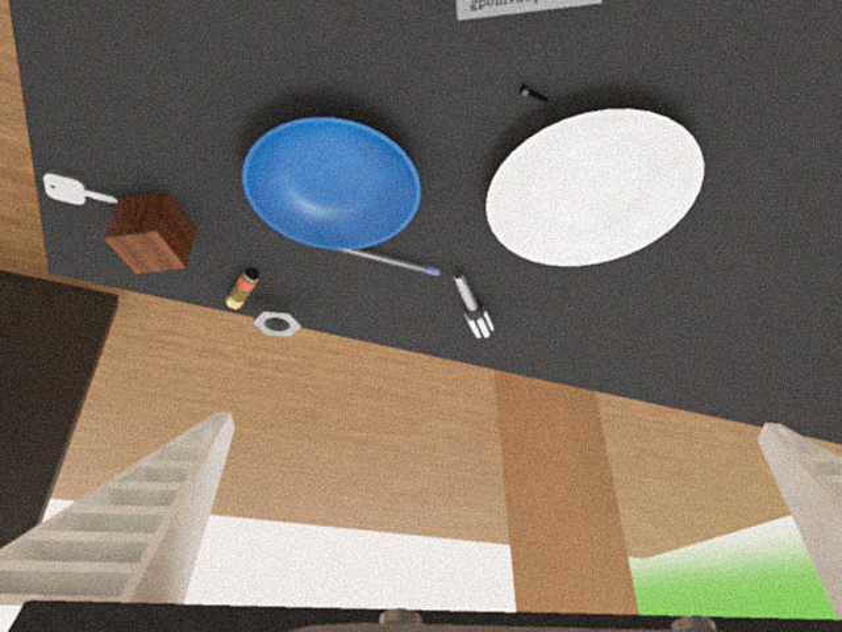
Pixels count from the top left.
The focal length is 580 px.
By how much should the gripper move forward to bring its tips level with the pen?
Answer: 0.342 meters.
Should the hand be moved left or right to match up with the key?
Answer: Left.
side-to-side offset of the bolt from fingertips
Answer: Right 0.050 meters.
If I wanted my jaws lined up with the bowl at pixel (330, 183), how far would I slide sideways?
Answer: Left 0.087 meters.
Report the depth value at pixel (324, 125).
Answer: 0.374 meters.
If the gripper moves 0.76 meters in the direction it points, is it still short of the battery, or not? (Y/N)
Answer: N.
Tell me which is closer to the gripper: the plate at pixel (595, 187) or the screwdriver.
Answer: The plate.
